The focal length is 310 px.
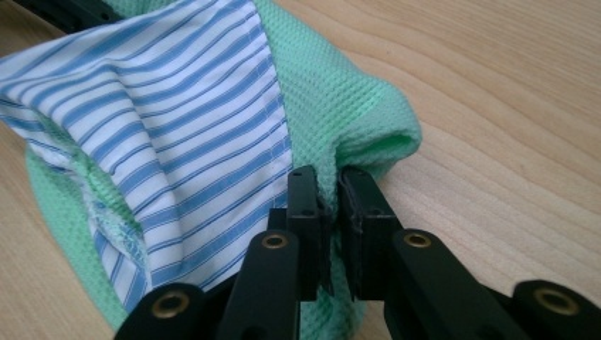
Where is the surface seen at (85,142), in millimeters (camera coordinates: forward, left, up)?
(88, 62, 8)

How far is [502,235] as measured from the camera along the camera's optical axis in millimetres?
111

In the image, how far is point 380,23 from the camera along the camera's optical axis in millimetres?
155

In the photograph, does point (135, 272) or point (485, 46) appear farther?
point (485, 46)

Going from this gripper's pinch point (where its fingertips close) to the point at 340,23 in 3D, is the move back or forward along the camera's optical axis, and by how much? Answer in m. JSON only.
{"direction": "forward", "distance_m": 0.044}

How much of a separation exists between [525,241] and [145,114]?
0.477 feet

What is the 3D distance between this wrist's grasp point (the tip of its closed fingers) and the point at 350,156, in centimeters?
2.0

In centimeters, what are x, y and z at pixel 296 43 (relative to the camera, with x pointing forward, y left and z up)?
(12.4, 0.1, 5.1)

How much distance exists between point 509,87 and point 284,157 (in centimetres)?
10.7

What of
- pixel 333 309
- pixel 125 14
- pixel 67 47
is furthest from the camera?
pixel 125 14

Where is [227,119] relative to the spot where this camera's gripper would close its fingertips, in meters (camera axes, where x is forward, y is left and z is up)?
(0.006, 0.037, 0.026)

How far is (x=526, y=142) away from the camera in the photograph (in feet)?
0.410

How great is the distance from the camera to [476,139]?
0.416ft

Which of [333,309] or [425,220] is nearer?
[333,309]

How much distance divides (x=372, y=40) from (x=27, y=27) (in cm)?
18.1

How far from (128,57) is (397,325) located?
0.131 meters

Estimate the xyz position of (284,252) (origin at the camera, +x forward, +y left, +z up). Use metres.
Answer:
(0.064, 0.003, -0.017)

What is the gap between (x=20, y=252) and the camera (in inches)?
4.59

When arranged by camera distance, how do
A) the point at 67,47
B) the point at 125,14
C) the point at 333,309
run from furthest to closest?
the point at 125,14, the point at 67,47, the point at 333,309

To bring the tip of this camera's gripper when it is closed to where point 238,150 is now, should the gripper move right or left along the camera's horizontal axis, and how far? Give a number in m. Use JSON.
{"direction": "left", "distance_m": 0.031}

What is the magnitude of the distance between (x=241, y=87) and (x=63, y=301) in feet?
0.334

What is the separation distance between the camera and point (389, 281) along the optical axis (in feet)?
0.239

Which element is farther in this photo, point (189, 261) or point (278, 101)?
point (278, 101)

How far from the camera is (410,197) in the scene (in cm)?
11.8

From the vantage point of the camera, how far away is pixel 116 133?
0.090 m

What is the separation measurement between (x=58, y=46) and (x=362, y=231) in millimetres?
117

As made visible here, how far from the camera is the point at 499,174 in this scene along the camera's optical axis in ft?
0.395
